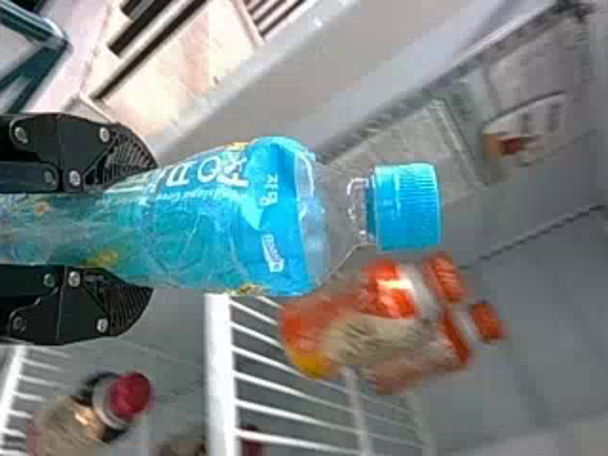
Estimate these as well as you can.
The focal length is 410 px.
what depth is the surface at (253, 171) at
Give it in cm. Tell me briefly.
Answer: About 13.6 centimeters from the camera.
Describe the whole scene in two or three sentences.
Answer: A black gripper holds a clear plastic bottle with a bright blue label and a blue cap. Behind it are blurry orange-red bottles, a white wire rack and pale grey surfaces. Another bottle with a red cap is partly in view near the bottom left.
the surface at (158, 35) or the surface at (574, 253) nearer to camera
Answer in a sentence.
Answer: That would be the surface at (574, 253).
In this picture, how far from the camera is the surface at (78, 92) (cm)? Answer in a sentence.
Answer: I'd estimate 106.8 centimeters.
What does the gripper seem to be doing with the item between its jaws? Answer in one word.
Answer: Holding
i need the depth for the bottle at (208, 223)
Give it in cm. Tell me briefly.
Answer: Somewhere near 13.3 centimeters.
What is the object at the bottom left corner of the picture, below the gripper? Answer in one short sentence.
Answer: It is a blurry bottle with a red cap.
